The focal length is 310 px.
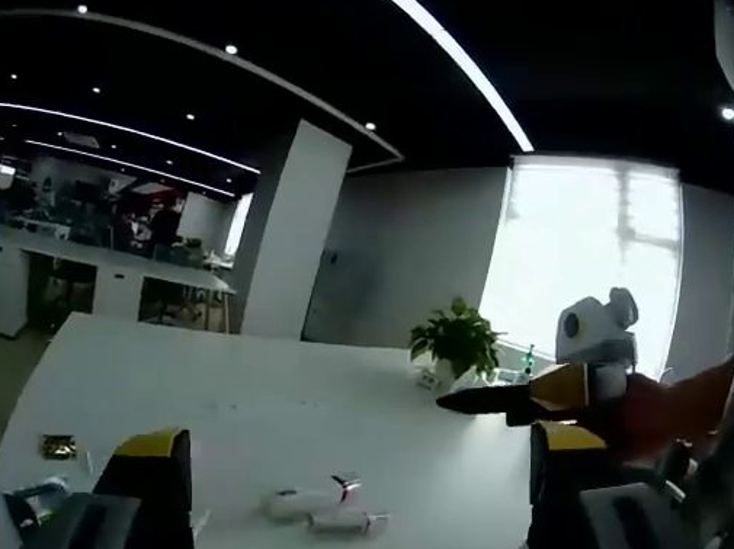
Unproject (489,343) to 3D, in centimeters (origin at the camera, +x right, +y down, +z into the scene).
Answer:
(48.8, 27.0, 113.6)

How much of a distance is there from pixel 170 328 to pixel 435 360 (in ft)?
3.374

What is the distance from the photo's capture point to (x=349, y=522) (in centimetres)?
32.1

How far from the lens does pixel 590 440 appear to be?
0.073 meters

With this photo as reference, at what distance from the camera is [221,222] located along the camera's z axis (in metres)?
5.292

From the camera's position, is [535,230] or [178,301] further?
[178,301]

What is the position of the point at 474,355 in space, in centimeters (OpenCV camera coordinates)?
(41.3, 30.3, 109.6)

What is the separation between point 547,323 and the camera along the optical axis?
7.119 feet

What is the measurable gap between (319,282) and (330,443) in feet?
11.557

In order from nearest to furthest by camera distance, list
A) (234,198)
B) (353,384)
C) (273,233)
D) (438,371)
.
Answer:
1. (353,384)
2. (438,371)
3. (273,233)
4. (234,198)

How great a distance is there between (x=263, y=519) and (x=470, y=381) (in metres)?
0.976

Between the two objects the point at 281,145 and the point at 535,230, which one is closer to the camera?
the point at 535,230

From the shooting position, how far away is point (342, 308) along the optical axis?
365.1 cm

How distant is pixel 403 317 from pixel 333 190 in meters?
1.492

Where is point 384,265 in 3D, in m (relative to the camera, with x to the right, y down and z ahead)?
(0.193, -0.104, 3.391)

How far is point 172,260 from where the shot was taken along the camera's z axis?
292.8 cm

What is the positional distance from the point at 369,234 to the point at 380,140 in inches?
44.31

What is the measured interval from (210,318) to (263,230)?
1530 mm

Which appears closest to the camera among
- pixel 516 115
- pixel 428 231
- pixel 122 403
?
pixel 122 403

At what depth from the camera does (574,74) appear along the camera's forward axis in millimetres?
1495

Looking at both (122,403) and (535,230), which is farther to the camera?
(535,230)

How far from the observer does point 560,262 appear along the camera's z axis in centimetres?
219.5

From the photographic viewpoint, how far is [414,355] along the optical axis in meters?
1.291
